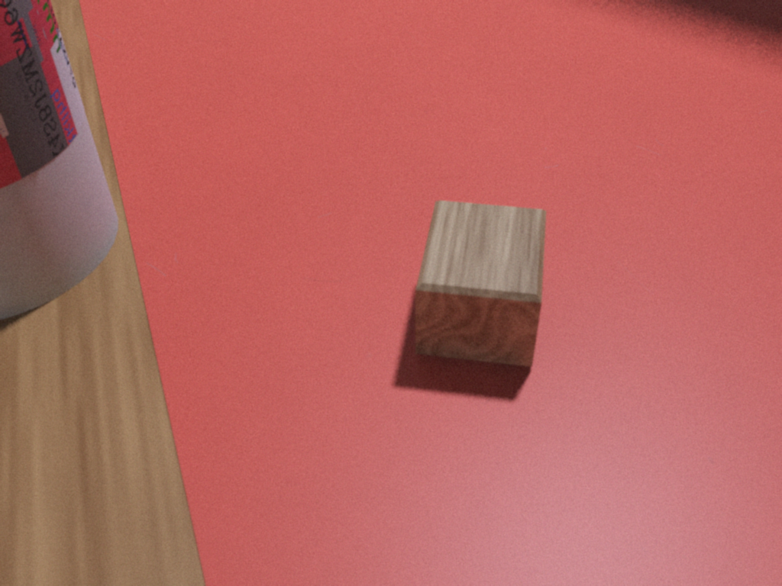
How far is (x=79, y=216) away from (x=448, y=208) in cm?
10.7

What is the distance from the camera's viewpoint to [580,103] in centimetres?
31.1

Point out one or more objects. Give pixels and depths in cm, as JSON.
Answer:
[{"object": "block", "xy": [481, 283], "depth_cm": 19.6}]

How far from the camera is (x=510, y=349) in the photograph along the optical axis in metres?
0.20

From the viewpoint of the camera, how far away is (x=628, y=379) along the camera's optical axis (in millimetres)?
206

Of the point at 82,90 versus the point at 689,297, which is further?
the point at 82,90

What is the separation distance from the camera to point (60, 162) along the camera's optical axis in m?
0.22

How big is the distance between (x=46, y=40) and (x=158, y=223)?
69mm

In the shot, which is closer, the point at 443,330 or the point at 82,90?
the point at 443,330

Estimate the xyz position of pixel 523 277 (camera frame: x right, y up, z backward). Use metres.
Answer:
(0.033, 0.004, -0.197)

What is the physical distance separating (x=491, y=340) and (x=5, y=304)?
13.6 cm

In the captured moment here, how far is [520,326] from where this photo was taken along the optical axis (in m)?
0.20

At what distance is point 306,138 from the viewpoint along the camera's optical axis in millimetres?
296

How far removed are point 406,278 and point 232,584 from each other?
0.337ft

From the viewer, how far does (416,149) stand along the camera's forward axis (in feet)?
0.95

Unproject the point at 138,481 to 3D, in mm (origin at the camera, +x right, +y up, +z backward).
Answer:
(-59, -44, -186)

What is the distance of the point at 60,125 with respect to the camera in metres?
0.22

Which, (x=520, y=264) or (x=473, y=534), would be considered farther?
(x=520, y=264)
